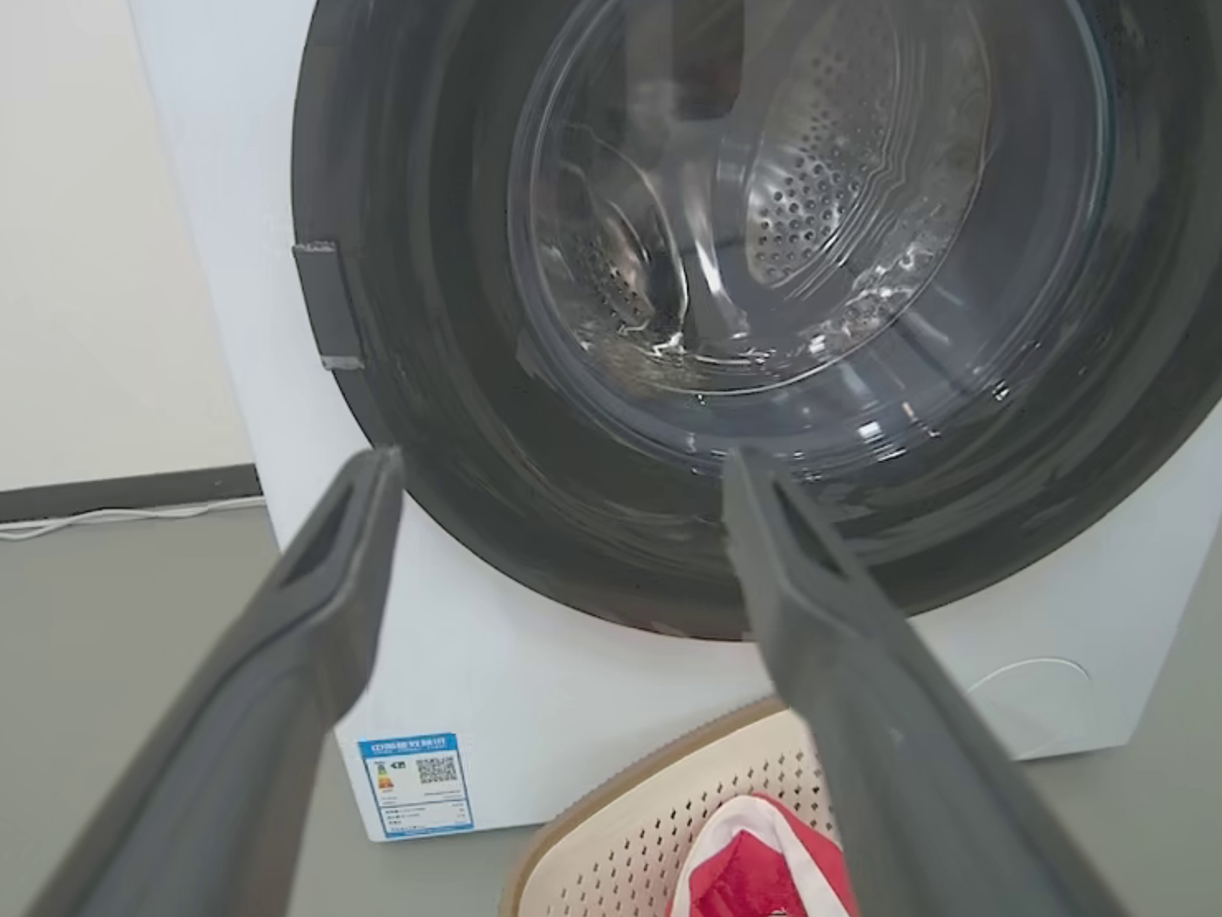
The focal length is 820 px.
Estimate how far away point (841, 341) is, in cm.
48.5
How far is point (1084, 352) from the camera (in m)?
0.470
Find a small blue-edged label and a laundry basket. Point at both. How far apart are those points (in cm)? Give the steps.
Small blue-edged label: at (413, 762), depth: about 60.3 cm
Laundry basket: at (582, 916), depth: about 51.1 cm
Offset in the image plane: about 13.9 cm
Depth offset = 60.3 - 51.1 = 9.2 cm
Total distance = sqrt(offset in the image plane^2 + depth offset^2) = sqrt(13.9^2 + 9.2^2) = 16.7 cm
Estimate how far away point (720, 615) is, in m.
0.494
